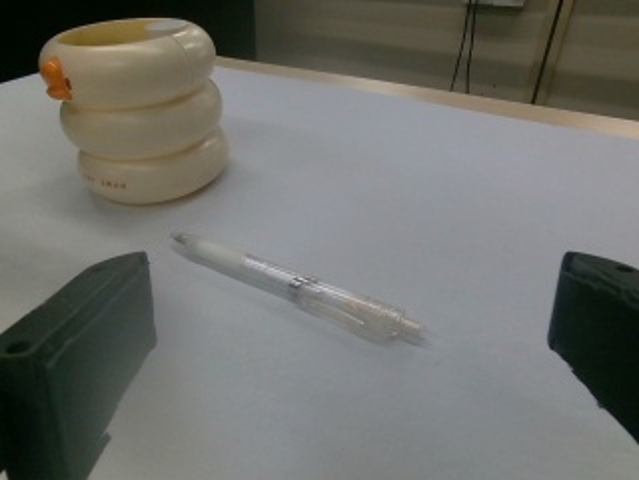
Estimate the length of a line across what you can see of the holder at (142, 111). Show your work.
Real size ≈ 9.5 cm
Opposite edges: (60, 121), (221, 100)
Size in pixels = √((221 - 60)² + (121 - 100)²) = 162 px
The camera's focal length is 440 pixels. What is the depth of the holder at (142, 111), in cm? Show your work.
Distance = focal length × real size / size in pixels = 440 × 9.5 / 162 = 25.8 cm
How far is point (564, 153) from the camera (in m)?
0.322
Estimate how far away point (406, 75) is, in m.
1.480
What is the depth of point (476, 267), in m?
0.225
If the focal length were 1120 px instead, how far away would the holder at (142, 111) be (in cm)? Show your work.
Distance = focal length × real size / size in pixels = 1120 × 9.5 / 162 = 65.7 cm
